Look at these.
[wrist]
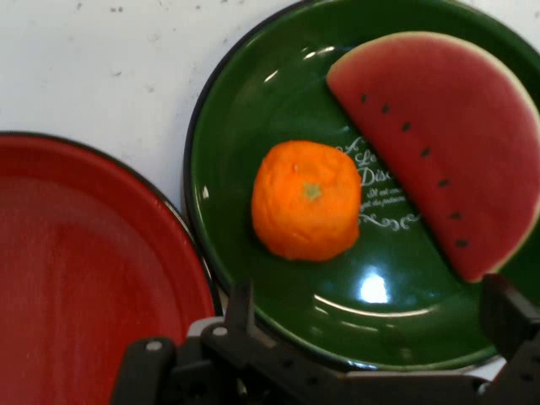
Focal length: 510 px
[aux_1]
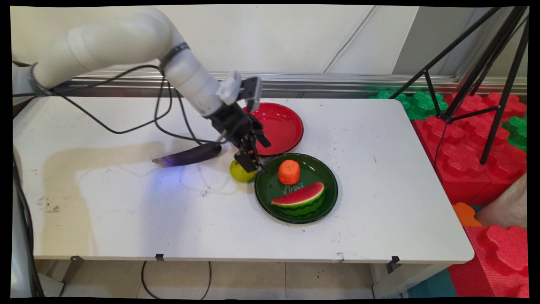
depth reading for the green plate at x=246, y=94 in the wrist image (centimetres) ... 31.5
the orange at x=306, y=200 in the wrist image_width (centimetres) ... 5.6
